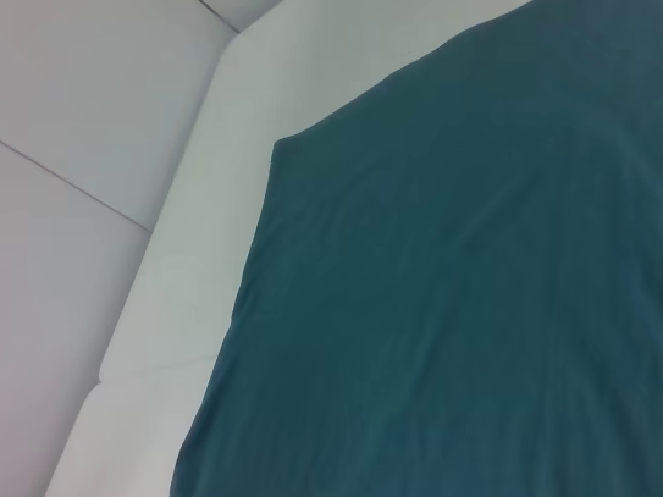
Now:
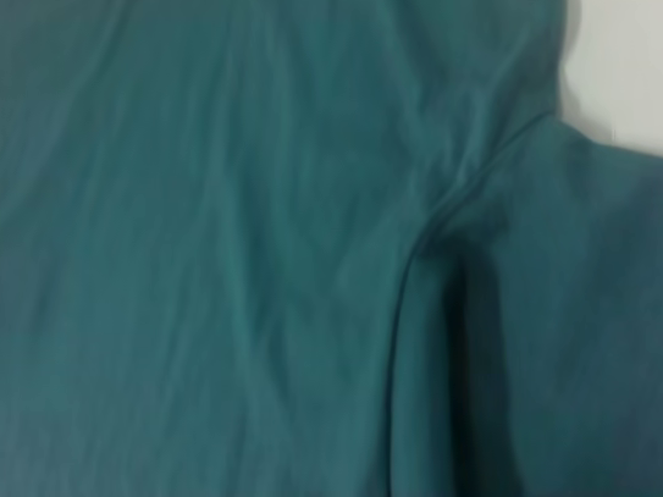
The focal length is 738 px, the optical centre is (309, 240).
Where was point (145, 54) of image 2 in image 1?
[464, 384]
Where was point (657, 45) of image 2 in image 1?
out of view
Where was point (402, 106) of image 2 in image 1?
out of view
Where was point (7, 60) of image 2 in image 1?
[324, 361]
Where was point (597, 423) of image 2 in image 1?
out of view
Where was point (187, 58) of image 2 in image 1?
[509, 397]
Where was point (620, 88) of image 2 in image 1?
out of view
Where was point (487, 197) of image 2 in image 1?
out of view
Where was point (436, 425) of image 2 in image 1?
out of view
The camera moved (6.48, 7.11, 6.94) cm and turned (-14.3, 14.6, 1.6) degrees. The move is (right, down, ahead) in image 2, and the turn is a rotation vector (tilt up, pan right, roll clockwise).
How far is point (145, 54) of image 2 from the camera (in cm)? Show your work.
Match in image 1: (464, 384)
Lens distortion: small
Corrected for the turn = (464, 384) rotated by (14.3, -14.6, -1.6) degrees = (273, 194)
Shift in y = 194 - 54 = 140 px
Pixels from centre = 194 - 240 = -46 px
Depth = (focal length × move down - pixels from centre × move ahead) / shift = (738 × 7.11 - (-46) × 6.94) / 140 = (5247.18 - (-319.24)) / 140 = 5566.42 / 140 = 39.8 cm
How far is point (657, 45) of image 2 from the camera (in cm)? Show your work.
Match in image 1: out of view, so can't triangulate
Depth by eye ≈ 24.0 cm
